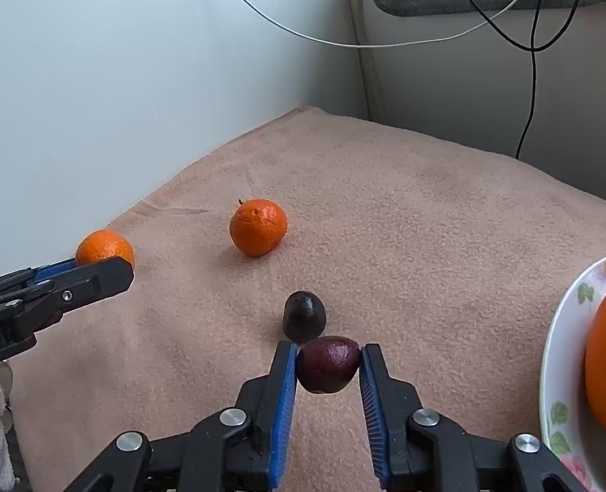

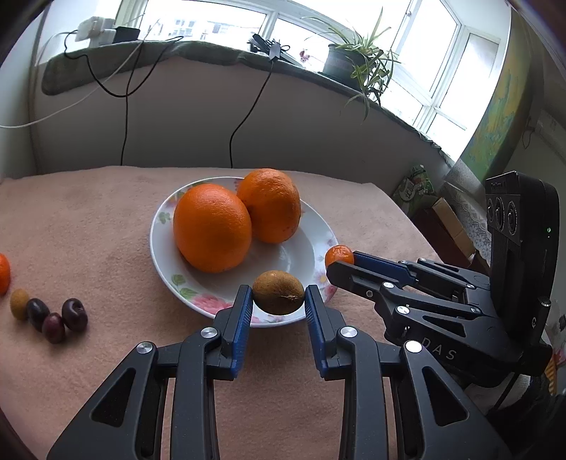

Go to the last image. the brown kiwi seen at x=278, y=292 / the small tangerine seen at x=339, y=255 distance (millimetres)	72
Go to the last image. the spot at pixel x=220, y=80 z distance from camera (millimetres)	322
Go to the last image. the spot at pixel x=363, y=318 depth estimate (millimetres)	197
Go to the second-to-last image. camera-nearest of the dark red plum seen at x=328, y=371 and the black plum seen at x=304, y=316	dark red plum
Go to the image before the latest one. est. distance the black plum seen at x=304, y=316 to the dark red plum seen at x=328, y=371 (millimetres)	70
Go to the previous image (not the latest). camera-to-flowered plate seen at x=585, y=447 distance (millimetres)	85
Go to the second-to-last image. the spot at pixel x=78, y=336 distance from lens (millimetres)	224
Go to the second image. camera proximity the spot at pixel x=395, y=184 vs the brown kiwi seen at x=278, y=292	brown kiwi seen at x=278, y=292
